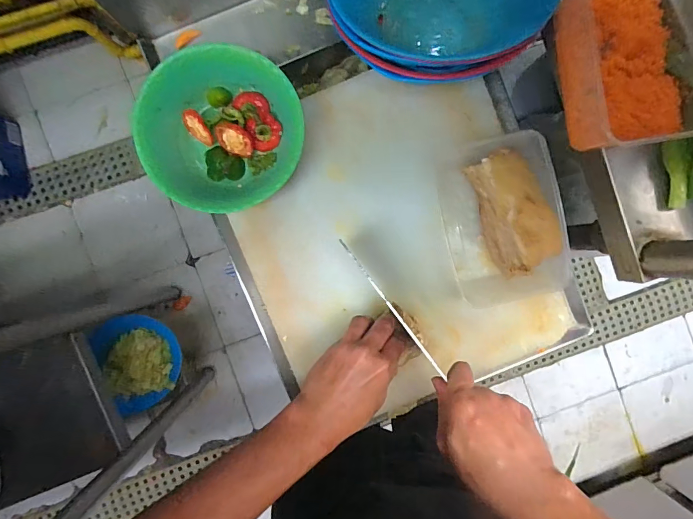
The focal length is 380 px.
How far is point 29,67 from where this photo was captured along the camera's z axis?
112.9 cm

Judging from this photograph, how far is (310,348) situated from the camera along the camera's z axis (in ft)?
1.53

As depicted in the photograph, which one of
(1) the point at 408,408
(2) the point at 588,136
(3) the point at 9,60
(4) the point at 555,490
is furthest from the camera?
(3) the point at 9,60

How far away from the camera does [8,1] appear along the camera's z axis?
2.915 feet

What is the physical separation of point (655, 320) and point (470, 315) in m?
1.21

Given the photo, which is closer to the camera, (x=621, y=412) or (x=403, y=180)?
(x=403, y=180)

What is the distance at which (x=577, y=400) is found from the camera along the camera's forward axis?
4.219ft

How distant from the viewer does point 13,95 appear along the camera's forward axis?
1111 mm

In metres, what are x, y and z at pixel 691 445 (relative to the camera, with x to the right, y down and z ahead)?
(1.148, 0.620, 1.273)

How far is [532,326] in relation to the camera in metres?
0.47

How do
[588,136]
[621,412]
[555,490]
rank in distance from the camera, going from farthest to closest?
[621,412]
[588,136]
[555,490]

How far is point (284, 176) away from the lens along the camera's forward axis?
1.330 feet

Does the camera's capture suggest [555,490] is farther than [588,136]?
No

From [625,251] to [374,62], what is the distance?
32.4cm

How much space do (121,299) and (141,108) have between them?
880mm

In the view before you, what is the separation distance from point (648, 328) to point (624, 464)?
1.507ft

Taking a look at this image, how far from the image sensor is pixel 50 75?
46.23 inches

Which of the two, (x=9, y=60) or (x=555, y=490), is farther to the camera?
(x=9, y=60)

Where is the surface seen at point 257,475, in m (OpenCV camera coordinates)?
(-0.071, 0.173, 0.305)

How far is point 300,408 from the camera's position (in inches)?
13.66

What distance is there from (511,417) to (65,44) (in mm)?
1523

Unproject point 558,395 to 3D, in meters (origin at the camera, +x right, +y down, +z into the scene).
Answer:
(0.713, 0.459, 1.286)

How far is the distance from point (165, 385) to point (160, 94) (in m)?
0.74
